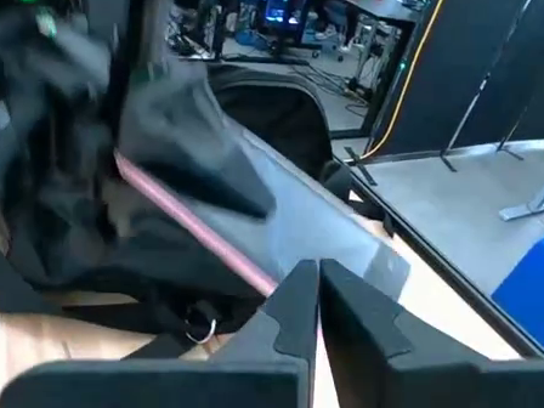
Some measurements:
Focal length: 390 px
Please report the distance between the lens and the point at (448, 292). I need it in cm.
Answer:
54.7 cm
Report the depth value at the point at (349, 21). I need it in cm.
Answer:
365.5 cm
If you measured straight from the point at (448, 292) to the point at (306, 117) with a ruler, what would you get in cm?
Answer:
31.6 cm
From where this photo was taken, how far away is the point at (390, 207) in cm?
Answer:
65.3 cm
Is the point at (306, 117) or the point at (372, 306) the nearer one?
Answer:
the point at (372, 306)
Work out how far the point at (396, 4) is from the camera's viewpoint. I need it in cm.
Answer:
257.7 cm
Tell me the distance from the camera to the point at (506, 16). I need it in cm.
Answer:
239.2 cm
